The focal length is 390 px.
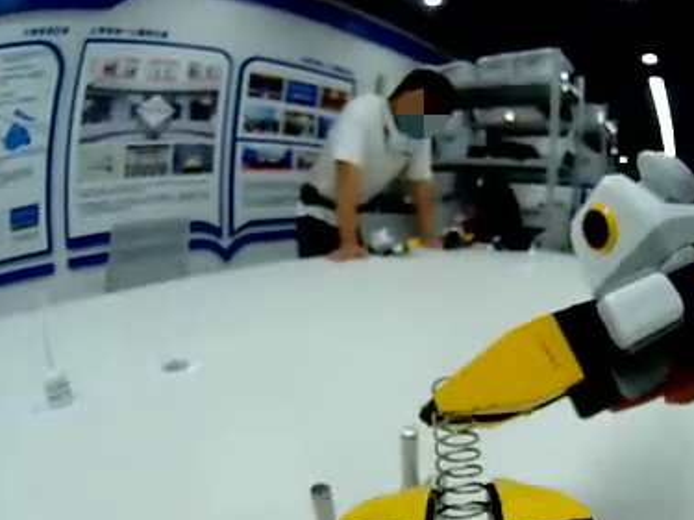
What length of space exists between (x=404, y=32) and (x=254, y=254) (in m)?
2.28

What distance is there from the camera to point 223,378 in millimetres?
446

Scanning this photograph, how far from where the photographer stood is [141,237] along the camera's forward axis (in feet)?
5.36

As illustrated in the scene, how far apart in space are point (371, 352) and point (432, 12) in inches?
146.17

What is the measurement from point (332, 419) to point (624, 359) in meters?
0.29

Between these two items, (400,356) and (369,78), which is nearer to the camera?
(400,356)

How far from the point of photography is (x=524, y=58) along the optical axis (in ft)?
7.16

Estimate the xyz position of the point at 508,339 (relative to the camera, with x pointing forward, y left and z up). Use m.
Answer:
(0.120, -0.053, -0.026)

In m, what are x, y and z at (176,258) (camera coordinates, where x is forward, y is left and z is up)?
(1.637, 0.766, 0.025)

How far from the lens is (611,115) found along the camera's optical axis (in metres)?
3.08

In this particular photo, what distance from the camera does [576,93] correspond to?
219.8cm

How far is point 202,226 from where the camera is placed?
88.12 inches

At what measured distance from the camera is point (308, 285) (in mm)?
939

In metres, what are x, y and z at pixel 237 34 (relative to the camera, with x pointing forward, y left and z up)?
(2.116, 0.770, 1.396)

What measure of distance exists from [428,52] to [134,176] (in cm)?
277.8

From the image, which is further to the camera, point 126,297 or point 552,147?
point 552,147

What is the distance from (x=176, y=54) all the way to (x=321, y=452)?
2.31 metres

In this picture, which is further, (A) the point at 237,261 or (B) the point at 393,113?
(A) the point at 237,261

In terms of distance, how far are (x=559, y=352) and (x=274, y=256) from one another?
2.57 metres

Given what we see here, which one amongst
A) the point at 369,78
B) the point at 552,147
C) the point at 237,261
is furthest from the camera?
the point at 369,78

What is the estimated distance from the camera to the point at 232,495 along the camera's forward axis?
0.25m

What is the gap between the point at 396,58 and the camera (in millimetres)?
3067

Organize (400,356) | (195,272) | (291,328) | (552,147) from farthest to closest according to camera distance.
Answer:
(195,272) > (552,147) > (291,328) > (400,356)
